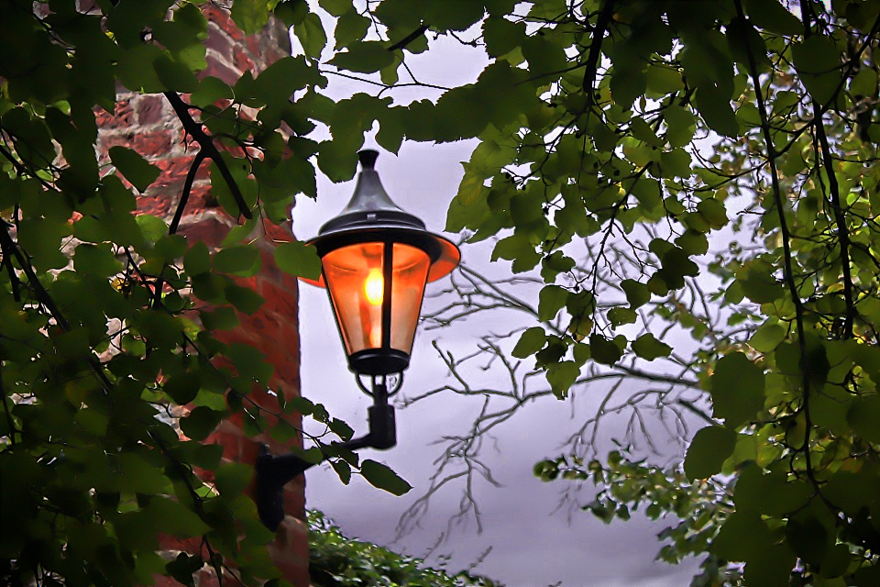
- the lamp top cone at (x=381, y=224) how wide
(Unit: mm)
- 309 mm.
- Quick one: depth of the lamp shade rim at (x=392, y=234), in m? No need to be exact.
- 2.73 m.
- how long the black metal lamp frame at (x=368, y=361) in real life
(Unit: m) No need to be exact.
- 0.84 m.
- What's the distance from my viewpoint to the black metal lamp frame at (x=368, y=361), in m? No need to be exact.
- 2.76 m.
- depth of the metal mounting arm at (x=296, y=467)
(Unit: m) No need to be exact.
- 2.80 m.
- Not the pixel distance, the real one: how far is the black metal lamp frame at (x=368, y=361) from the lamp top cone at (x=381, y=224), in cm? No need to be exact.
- 29 cm.
